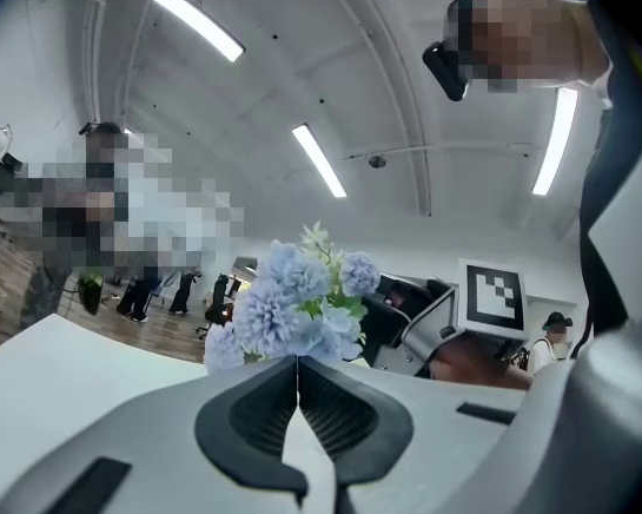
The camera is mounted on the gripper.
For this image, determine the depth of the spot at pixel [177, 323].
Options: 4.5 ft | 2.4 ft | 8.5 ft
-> 8.5 ft
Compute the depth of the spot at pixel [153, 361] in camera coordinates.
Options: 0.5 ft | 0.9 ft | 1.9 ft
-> 0.9 ft
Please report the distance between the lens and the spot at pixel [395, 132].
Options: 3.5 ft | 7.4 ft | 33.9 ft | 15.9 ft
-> 7.4 ft
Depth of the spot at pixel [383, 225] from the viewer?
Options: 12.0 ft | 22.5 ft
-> 12.0 ft
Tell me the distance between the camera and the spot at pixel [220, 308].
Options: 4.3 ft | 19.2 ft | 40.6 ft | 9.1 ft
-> 9.1 ft
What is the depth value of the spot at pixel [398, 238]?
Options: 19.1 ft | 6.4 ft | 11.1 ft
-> 11.1 ft
